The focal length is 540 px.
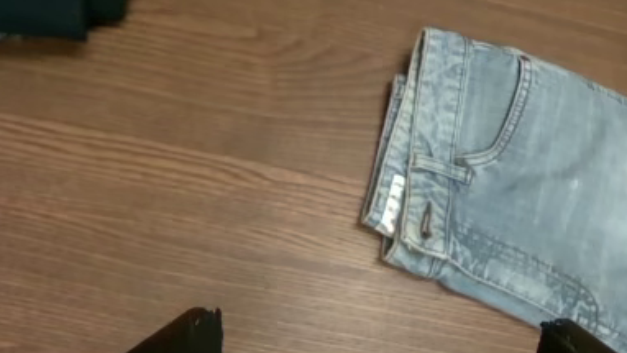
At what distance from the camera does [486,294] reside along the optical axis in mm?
425

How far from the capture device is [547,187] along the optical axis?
1.403 ft

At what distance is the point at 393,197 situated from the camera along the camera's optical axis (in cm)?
42.3

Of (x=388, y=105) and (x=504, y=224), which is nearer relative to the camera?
(x=504, y=224)

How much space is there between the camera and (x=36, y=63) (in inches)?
18.17

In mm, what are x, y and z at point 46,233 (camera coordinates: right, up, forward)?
(-195, -42, 425)

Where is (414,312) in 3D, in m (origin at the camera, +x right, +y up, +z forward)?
(0.081, -0.108, 0.423)

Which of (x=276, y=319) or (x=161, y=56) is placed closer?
(x=276, y=319)

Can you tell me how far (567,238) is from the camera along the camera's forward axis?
41.9cm

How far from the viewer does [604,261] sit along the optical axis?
0.416 meters

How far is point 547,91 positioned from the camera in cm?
44.4

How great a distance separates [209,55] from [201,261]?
0.582ft

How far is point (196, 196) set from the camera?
43.9cm

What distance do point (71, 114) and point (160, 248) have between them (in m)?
0.132

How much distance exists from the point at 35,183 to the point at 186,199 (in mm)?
111

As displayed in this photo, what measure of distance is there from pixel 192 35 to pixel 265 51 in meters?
0.064

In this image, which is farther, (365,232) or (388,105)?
(388,105)

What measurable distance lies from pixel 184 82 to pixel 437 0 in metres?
0.251

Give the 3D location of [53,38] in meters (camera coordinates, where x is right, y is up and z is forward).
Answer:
(-0.214, 0.115, 0.468)

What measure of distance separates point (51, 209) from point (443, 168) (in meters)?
0.304

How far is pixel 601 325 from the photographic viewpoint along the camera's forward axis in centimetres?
41.5
